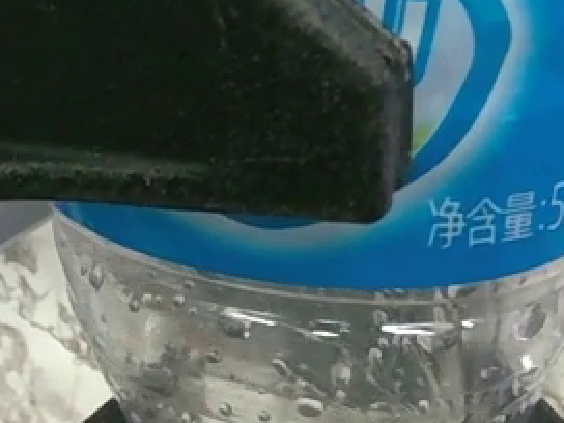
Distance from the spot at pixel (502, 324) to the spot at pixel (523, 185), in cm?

1.7 cm.

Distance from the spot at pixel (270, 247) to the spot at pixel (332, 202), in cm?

1.4 cm.

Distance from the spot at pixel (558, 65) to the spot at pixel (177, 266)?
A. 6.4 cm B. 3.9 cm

B

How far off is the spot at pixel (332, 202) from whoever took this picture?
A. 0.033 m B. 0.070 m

B

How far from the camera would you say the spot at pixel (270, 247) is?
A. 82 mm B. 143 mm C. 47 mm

A

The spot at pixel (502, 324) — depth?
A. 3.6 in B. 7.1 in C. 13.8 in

A

